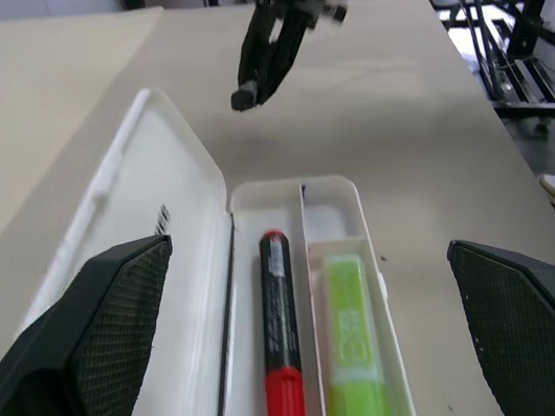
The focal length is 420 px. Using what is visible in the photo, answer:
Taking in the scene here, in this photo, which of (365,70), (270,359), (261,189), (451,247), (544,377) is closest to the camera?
(544,377)

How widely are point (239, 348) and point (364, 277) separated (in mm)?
79

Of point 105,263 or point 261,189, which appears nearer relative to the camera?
point 105,263

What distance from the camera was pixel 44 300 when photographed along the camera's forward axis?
124 mm

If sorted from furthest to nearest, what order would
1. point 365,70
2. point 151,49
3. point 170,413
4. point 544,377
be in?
point 151,49
point 365,70
point 170,413
point 544,377

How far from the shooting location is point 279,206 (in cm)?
28.5

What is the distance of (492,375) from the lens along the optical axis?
0.263 feet

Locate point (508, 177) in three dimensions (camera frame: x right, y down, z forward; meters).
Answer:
(0.168, -0.022, 0.297)

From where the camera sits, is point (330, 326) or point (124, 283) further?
point (330, 326)

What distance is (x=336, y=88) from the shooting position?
1.350 feet

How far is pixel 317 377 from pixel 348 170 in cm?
16.5

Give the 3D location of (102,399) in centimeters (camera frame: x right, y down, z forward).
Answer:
(-2.8, 3.1, 6.4)

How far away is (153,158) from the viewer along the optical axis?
0.706ft

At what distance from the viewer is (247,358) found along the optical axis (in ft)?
0.678

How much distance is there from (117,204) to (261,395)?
11.0 centimetres

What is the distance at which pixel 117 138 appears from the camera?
0.189 meters

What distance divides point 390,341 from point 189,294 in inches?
4.03

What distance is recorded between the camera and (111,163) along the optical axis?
172mm

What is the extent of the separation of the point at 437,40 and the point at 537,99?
1.177 metres

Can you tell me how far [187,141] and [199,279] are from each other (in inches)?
3.45

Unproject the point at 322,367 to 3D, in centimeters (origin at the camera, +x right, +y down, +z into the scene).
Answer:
(2.2, 7.8, 19.9)

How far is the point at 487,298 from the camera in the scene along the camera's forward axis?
0.083 meters

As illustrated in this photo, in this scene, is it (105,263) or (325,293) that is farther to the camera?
(325,293)
